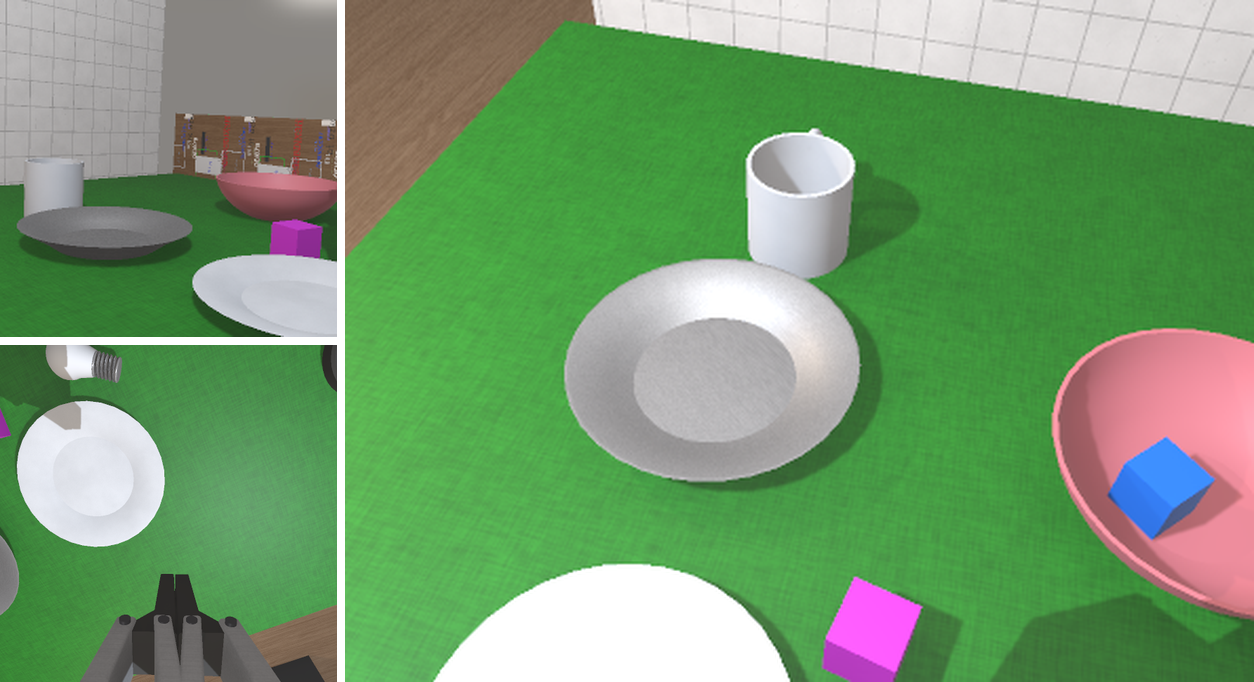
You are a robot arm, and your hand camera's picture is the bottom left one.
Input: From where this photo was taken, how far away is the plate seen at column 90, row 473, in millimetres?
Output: 342 millimetres.
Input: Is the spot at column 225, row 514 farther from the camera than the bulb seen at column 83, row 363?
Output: yes
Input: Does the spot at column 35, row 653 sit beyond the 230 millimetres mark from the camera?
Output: yes
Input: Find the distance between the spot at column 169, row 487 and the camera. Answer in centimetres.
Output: Somewhere near 35.4 centimetres.
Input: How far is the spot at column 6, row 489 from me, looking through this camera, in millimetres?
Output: The camera is 351 millimetres from the spot at column 6, row 489.
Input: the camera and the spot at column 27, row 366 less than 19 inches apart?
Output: yes
